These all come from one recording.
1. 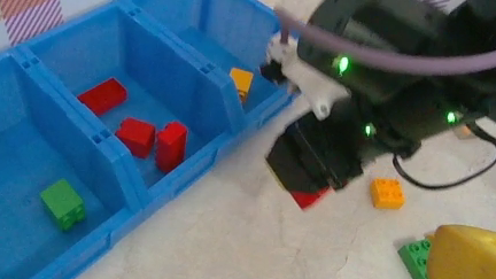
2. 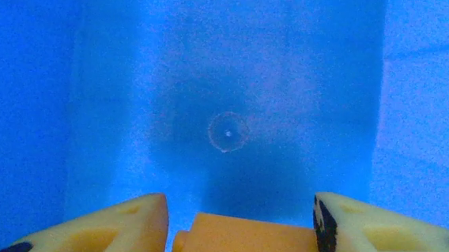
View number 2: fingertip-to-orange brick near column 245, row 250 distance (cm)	1.3
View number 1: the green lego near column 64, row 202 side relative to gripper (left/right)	left
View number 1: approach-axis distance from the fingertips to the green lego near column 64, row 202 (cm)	30.9
